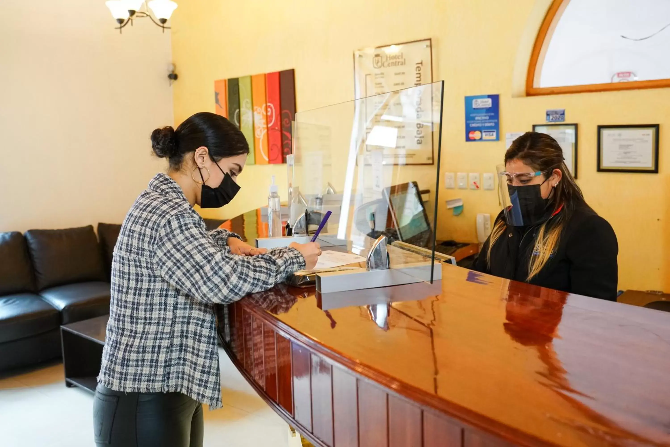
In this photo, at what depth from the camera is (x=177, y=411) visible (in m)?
1.66

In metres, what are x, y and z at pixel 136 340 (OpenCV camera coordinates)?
(-0.56, 0.33, 1.58)

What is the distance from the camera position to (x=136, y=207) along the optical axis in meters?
1.54

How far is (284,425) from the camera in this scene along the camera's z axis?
10.4 feet

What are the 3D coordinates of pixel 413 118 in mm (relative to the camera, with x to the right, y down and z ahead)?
(229, -309, 1649)

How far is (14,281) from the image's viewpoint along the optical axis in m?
4.50

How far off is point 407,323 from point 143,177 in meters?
4.92

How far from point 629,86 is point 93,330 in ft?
11.7

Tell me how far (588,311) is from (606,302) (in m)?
0.13

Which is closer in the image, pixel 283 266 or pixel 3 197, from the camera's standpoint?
pixel 283 266

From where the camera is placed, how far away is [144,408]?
1.61 metres

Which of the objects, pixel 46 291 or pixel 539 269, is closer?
pixel 539 269

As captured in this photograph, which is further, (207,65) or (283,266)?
(207,65)

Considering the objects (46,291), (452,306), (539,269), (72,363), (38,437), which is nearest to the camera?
(452,306)

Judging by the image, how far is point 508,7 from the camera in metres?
3.55

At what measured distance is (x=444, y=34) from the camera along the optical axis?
12.7 feet

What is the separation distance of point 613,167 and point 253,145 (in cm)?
316

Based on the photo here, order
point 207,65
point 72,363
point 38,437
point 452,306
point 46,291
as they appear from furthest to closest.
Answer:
point 207,65 → point 46,291 → point 72,363 → point 38,437 → point 452,306

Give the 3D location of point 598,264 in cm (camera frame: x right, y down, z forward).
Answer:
(96, 15, 205)

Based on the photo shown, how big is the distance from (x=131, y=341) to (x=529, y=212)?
1.54 m

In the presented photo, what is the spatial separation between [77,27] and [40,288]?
7.79ft

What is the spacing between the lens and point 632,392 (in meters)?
0.96

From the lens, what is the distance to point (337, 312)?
4.73ft
